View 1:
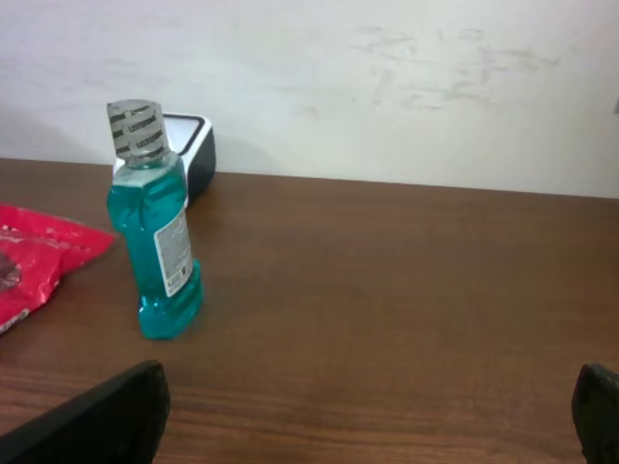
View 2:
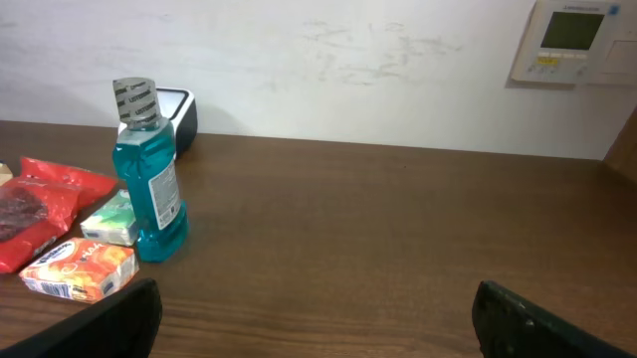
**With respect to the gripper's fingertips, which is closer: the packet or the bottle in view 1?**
The bottle

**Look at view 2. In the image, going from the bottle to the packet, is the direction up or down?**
Down

